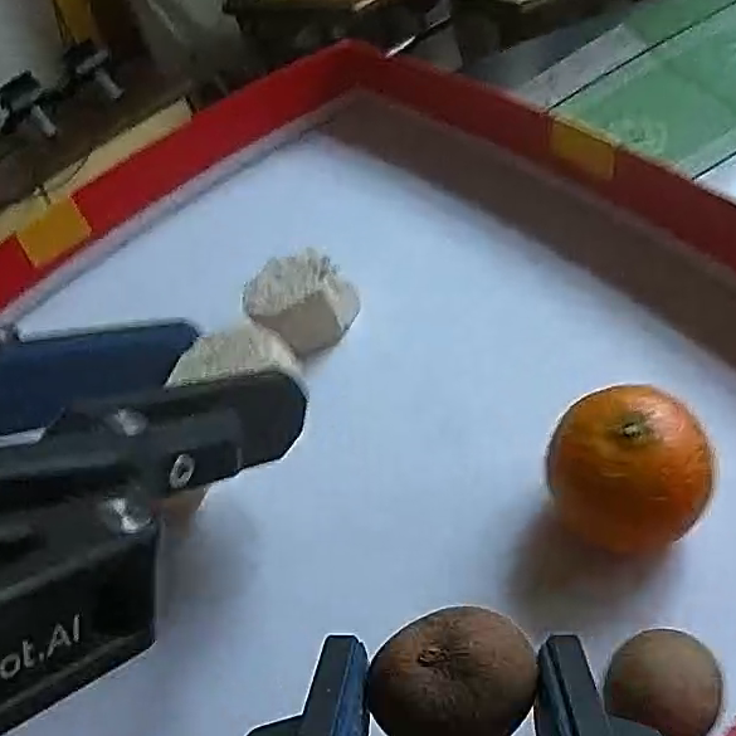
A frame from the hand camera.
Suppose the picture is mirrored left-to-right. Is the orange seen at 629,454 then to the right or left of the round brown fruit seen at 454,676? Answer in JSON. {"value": "left"}
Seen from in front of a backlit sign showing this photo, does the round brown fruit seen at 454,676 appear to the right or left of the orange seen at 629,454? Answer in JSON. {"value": "left"}
